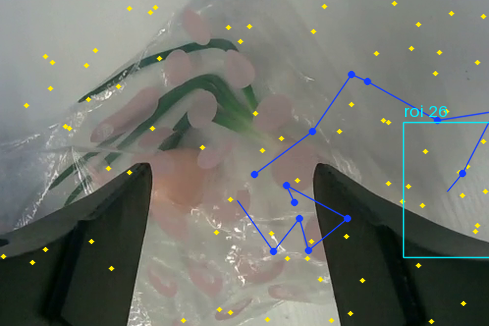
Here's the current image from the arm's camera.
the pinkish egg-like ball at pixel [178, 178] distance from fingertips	139 mm
